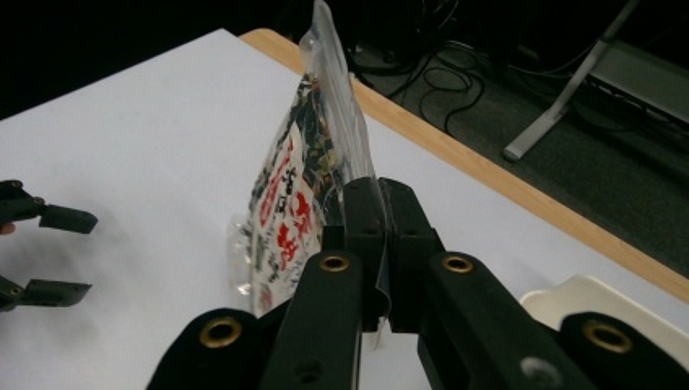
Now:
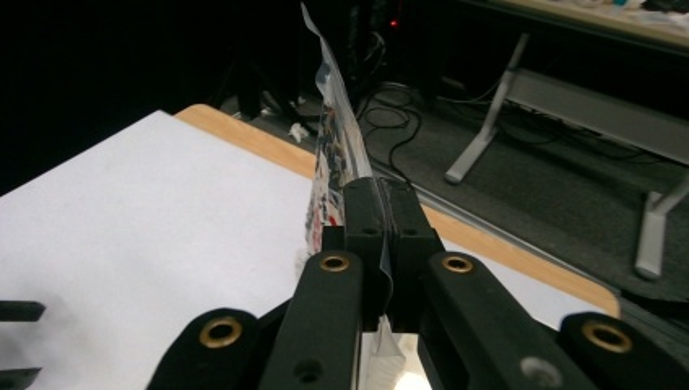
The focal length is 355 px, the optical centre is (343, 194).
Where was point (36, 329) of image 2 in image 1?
[87, 241]
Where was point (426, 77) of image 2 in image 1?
[500, 39]
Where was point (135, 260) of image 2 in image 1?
[191, 188]
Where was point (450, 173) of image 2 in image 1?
[510, 149]
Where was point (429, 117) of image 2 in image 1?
[494, 86]
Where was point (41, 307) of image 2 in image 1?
[93, 219]
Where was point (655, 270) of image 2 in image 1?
out of view
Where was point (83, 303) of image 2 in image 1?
[134, 225]
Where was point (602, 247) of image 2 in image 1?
[668, 255]
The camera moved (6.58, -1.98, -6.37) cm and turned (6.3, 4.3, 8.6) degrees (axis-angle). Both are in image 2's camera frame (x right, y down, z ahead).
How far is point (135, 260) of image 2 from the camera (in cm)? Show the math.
In image 1: (191, 188)
Lens distortion: small
With the camera's turn undone = (191, 188) rotated by (-6.3, -4.3, -8.6) degrees = (161, 253)
Disparity in x = 161 - 135 = 26 px
Pixels from centre = 161 - 343 = -182 px
Depth = (focal length * move right - pixels from centre * move ahead) / disparity = (355 * 6.58 - (-182) * (-6.37)) / 26 = (2335.9 - 1159.34) / 26 = 1176.56 / 26 = 45.3 cm
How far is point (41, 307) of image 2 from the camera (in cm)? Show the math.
In image 1: (93, 219)
Lens distortion: small
With the camera's turn undone = (93, 219) rotated by (-6.3, -4.3, -8.6) degrees = (55, 304)
Disparity in x = 55 - 41 = 14 px
Pixels from centre = 55 - 343 = -288 px
Depth = (focal length * move right - pixels from centre * move ahead) / disparity = (355 * 6.58 - (-288) * (-6.37)) / 14 = (2335.9 - 1834.56) / 14 = 501.34 / 14 = 35.8 cm
